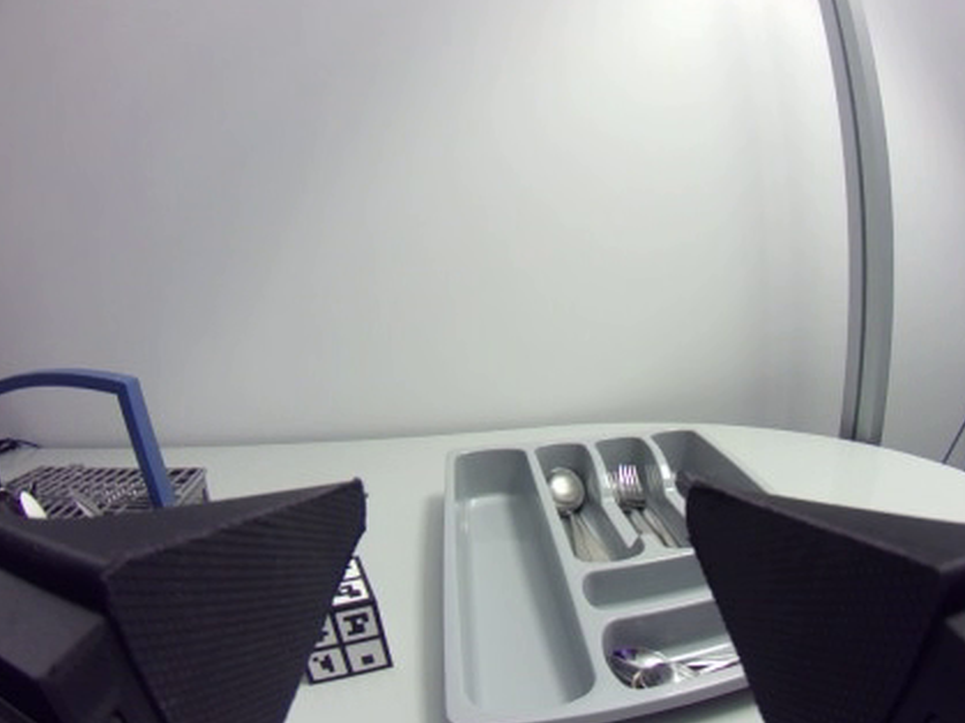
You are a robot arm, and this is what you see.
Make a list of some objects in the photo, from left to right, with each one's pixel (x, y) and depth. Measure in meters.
metal spoon: [567, 491]; 0.528 m
metal fork: [627, 486]; 0.542 m
metal spoon: [639, 666]; 0.273 m

